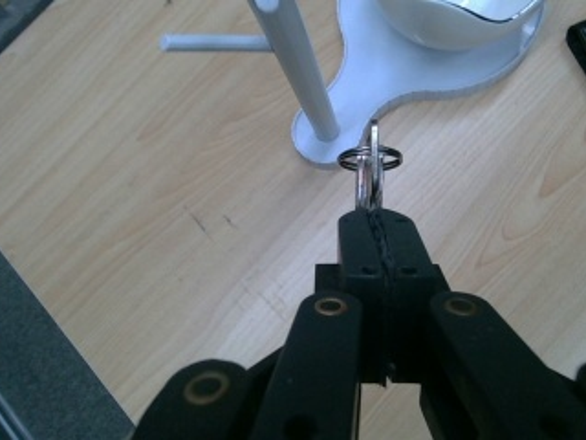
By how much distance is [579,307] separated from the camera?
265 mm

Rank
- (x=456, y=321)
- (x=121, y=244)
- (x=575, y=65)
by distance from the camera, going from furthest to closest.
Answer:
1. (x=121, y=244)
2. (x=575, y=65)
3. (x=456, y=321)

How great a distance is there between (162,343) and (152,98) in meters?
0.218

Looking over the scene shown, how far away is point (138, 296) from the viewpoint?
348 mm

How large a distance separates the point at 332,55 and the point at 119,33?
8.32 inches

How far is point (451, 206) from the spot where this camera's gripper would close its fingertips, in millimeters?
214

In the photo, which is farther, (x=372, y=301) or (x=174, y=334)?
(x=174, y=334)

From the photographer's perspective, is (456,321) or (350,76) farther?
(350,76)

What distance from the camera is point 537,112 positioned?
29.4 cm

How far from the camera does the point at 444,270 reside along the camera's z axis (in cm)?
29.2

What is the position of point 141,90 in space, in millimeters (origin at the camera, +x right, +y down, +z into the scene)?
(-139, -120, 382)

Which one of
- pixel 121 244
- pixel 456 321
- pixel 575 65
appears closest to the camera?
pixel 456 321

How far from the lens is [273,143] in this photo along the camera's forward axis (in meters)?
0.342

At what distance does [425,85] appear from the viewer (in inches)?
12.02

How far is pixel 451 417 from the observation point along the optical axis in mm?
65

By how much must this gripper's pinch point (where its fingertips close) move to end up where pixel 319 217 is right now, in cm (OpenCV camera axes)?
(0.1, -1.0, 21.0)

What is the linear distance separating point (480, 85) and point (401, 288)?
0.282 metres

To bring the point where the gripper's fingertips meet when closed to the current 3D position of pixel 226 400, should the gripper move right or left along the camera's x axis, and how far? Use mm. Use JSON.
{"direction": "left", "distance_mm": 30}

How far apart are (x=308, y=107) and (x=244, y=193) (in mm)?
108

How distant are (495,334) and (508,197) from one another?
265 mm

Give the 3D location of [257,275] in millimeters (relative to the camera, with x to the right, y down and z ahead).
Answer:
(-28, 45, 326)

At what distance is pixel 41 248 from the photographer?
37.8cm

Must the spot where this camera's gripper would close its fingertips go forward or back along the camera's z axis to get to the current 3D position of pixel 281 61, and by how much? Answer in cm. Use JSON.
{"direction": "forward", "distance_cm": 9.9}

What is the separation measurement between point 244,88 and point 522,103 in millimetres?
233

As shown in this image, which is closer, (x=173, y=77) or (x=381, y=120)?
(x=381, y=120)

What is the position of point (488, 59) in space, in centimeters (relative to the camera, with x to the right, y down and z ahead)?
(15.3, -12.6, 29.7)

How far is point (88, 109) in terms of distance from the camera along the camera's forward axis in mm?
392
